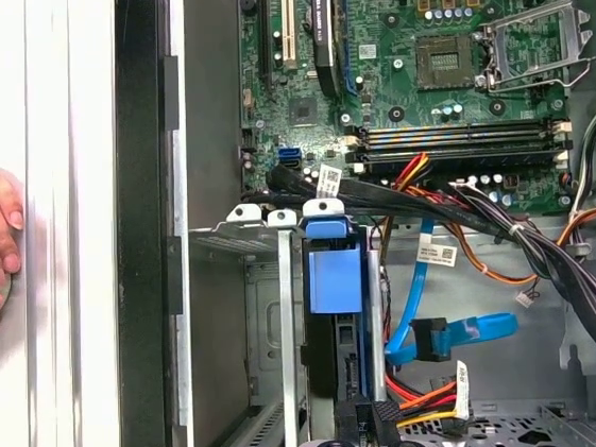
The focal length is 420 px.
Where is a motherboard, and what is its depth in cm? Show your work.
Location: (357, 87)
Opposite edges: (241, 106), (566, 106)
Apparent span = 566 - 241 = 325 px
True span ~ 24.4 cm
Depth = focal length * true span / apparent span = 420 * 24.4 / 325 = 31.5 cm
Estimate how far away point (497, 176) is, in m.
0.300
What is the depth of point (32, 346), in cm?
35.5
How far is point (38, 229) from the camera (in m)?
0.359
